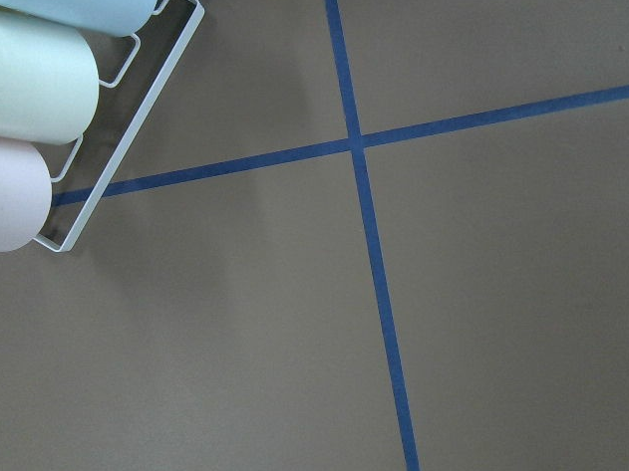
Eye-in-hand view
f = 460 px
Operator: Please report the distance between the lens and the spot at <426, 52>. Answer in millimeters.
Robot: Approximately 355 mm
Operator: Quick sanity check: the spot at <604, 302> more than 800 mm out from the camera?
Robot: No
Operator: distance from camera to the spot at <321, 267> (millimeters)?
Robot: Approximately 364 mm
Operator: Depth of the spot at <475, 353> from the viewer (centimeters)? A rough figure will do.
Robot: Approximately 36 cm
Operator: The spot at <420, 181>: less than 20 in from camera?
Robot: Yes
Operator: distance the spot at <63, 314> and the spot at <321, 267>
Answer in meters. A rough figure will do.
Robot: Approximately 0.22 m
